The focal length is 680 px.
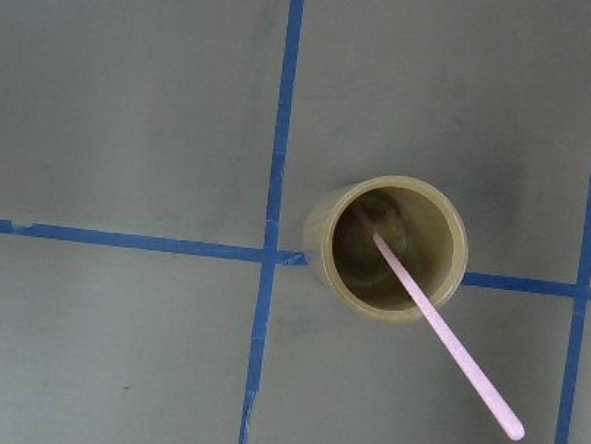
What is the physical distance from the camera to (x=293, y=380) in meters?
0.506

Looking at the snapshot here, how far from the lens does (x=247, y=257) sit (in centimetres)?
50.2

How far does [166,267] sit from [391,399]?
0.195 metres

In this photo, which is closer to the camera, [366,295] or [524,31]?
[366,295]

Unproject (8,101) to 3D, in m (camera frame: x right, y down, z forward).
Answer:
(-0.208, -0.087, 0.487)

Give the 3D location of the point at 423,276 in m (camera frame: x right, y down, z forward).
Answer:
(0.081, 0.034, 0.435)

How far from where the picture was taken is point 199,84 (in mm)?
497

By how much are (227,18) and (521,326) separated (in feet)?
1.035

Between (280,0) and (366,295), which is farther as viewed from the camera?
(280,0)

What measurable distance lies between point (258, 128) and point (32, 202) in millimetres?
173

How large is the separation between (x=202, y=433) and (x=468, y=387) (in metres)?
0.203

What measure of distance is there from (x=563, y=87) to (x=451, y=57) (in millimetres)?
87

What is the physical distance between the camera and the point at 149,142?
495 millimetres

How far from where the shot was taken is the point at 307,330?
0.506 metres

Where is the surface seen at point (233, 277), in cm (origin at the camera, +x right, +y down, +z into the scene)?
(-4.6, 4.1, 50.1)

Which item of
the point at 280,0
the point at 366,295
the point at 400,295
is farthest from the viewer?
the point at 280,0

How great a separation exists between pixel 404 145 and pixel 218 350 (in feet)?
0.672

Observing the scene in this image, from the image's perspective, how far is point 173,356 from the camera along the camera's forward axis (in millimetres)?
499

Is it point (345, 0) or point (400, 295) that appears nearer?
point (400, 295)

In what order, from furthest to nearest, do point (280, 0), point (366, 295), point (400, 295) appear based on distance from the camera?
point (280, 0), point (366, 295), point (400, 295)

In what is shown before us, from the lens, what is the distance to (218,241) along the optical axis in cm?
50.0

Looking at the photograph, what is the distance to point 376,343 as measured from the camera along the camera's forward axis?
51.0 cm

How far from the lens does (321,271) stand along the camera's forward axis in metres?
0.416
